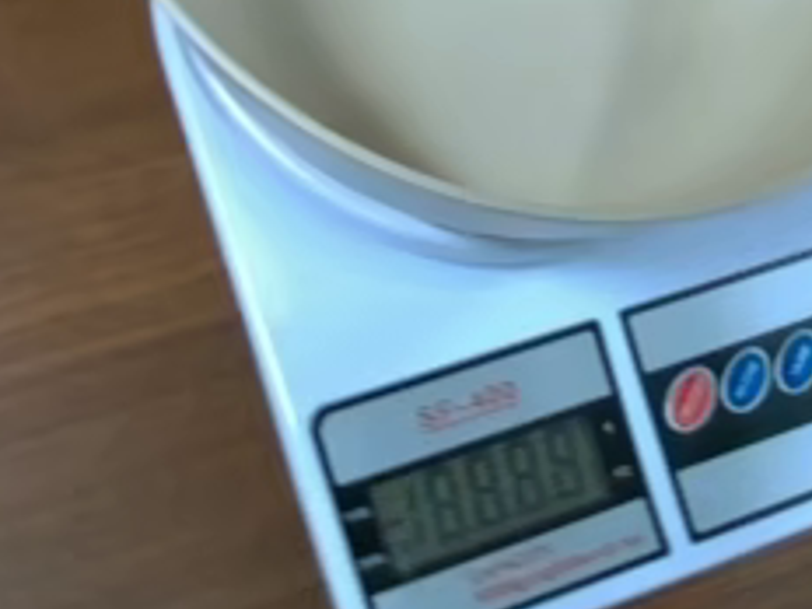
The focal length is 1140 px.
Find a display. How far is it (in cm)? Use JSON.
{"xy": [526, 481], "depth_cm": 25.3}
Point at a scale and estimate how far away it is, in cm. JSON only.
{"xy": [579, 414], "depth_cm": 25.6}
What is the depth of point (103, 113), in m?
0.268
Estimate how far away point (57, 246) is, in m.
0.260
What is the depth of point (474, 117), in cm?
24.7
